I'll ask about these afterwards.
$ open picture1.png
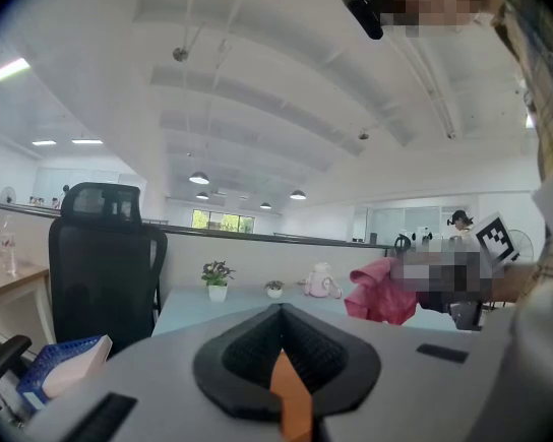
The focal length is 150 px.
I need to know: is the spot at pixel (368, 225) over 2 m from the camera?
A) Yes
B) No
A
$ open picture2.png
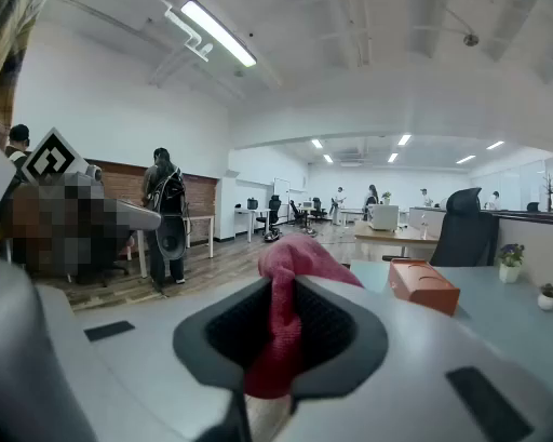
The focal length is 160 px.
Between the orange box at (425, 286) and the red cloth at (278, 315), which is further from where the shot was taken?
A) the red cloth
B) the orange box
B
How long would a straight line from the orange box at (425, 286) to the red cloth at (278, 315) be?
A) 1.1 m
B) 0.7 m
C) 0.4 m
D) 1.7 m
C
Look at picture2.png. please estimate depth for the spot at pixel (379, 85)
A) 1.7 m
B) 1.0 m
A
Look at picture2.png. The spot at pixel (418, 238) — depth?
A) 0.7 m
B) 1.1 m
B
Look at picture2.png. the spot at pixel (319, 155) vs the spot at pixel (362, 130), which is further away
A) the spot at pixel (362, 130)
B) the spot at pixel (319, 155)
B
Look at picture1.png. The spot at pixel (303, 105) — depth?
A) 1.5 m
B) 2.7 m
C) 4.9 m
B
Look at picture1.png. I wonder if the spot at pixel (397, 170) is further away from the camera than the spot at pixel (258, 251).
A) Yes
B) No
A
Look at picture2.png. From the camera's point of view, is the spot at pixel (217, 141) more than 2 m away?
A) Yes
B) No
A
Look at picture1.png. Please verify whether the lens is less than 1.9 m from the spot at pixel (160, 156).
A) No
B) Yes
A
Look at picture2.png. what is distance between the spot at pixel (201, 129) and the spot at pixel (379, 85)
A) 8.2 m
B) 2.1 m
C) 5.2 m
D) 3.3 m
D
